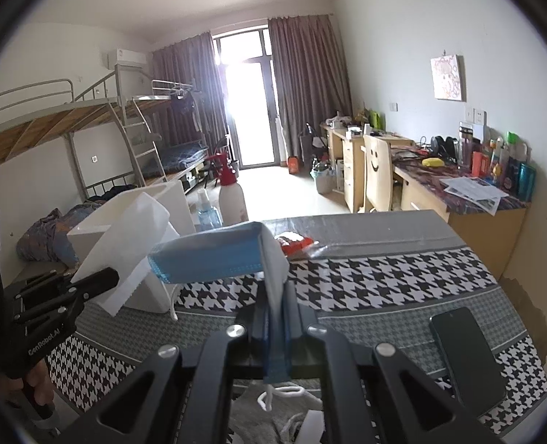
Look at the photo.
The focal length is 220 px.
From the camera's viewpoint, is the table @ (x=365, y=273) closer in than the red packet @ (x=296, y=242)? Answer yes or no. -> Yes
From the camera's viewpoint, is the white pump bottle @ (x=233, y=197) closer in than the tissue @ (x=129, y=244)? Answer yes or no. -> No
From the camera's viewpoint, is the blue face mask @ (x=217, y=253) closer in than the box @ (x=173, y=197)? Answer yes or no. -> Yes
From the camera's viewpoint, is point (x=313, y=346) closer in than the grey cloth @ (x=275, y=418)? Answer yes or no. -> Yes
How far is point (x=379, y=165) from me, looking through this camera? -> 100.7 cm
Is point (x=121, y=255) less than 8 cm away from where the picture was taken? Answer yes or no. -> No
